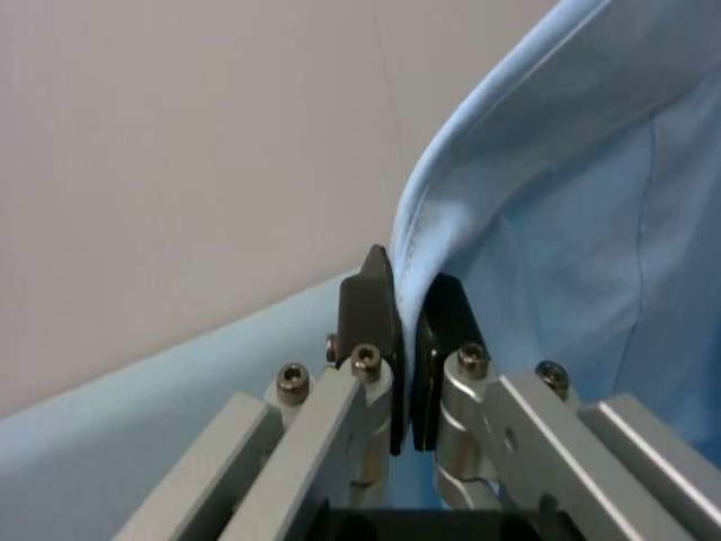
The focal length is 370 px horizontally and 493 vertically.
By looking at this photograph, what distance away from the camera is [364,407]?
0.280 feet

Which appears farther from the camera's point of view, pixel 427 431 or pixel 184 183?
pixel 184 183

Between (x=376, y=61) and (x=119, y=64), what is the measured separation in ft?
1.341

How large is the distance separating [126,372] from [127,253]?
0.558 ft

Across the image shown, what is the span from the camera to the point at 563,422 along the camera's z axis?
0.226 ft

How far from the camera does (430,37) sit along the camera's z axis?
1.983 feet

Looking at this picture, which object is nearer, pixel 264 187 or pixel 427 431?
pixel 427 431

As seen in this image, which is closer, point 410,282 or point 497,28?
point 410,282

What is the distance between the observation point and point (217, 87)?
0.595 meters

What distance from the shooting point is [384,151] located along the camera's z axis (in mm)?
653

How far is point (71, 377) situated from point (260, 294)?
0.406m

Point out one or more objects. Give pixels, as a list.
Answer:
- fabric (541, 191)

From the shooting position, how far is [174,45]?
22.43 inches

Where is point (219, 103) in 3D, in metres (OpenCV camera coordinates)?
(-0.230, -0.210, 0.602)

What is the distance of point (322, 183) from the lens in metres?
0.658

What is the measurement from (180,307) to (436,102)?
1.822 ft

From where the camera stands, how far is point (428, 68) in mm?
619

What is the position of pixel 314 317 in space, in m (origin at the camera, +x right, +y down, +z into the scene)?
(-0.074, 0.057, 0.627)
